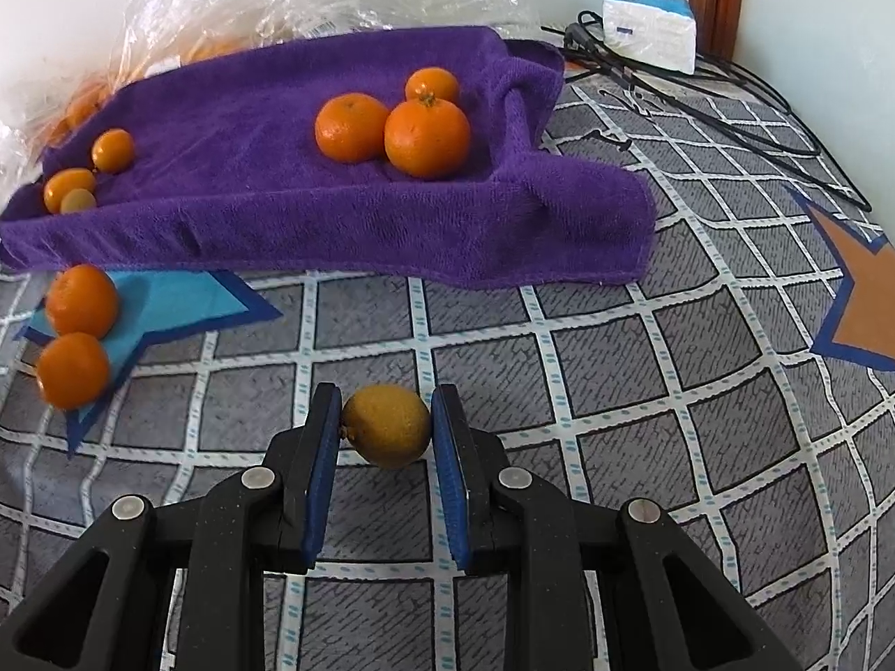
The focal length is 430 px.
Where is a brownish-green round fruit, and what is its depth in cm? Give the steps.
Pixel: (386, 421)
Opposite edges: (357, 391), (418, 457)
Span in pixels = √((418 − 357)² + (457 − 391)²) = 90 px
Actual span ≈ 2.4 cm
Depth = focal length × actual span / span in pixels = 430 × 2.4 / 90 = 11.5 cm
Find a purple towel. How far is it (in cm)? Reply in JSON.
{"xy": [228, 182], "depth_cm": 22.8}
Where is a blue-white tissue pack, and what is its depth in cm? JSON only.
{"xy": [650, 24], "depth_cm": 26.6}
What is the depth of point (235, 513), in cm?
6.6
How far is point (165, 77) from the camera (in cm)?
31.2
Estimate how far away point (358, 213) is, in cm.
15.5
